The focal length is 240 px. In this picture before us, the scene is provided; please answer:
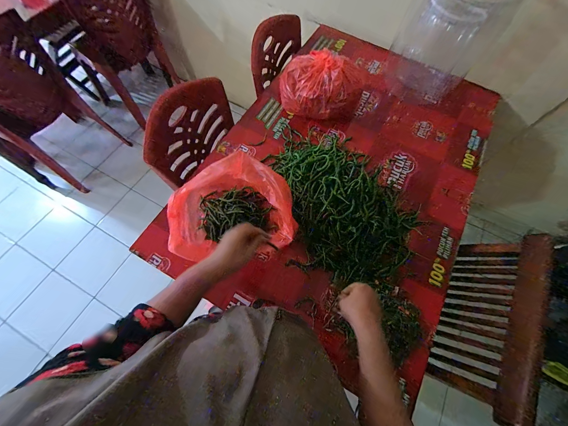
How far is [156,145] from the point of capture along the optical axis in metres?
0.756

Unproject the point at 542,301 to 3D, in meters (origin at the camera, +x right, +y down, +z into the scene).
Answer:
(0.558, 0.192, 0.519)

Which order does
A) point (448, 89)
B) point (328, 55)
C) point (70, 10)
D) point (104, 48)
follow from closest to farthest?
point (328, 55)
point (448, 89)
point (70, 10)
point (104, 48)

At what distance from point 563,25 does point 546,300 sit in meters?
1.032

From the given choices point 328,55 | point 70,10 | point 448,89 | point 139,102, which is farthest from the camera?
point 139,102

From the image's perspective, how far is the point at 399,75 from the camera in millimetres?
1000

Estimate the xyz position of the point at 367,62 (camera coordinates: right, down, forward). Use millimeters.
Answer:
(347, -621, 996)

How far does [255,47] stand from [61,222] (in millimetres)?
1565

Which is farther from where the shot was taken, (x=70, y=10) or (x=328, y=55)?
(x=70, y=10)

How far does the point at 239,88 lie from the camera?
6.267 feet

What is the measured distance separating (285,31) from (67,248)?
65.07 inches

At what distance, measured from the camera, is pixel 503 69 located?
1051 mm

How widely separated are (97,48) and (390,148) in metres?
1.792

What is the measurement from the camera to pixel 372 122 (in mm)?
897

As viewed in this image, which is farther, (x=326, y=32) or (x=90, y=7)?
(x=90, y=7)

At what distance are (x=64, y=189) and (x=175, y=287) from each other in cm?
171.3

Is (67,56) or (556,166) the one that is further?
(67,56)

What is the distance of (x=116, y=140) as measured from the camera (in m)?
1.694

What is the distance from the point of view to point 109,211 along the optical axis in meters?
1.506

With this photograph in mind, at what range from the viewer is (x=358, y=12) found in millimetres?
1371

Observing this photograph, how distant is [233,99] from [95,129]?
100.1 cm

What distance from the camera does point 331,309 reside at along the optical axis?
1.996ft

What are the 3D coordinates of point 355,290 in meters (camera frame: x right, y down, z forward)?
(0.141, 0.153, 0.476)
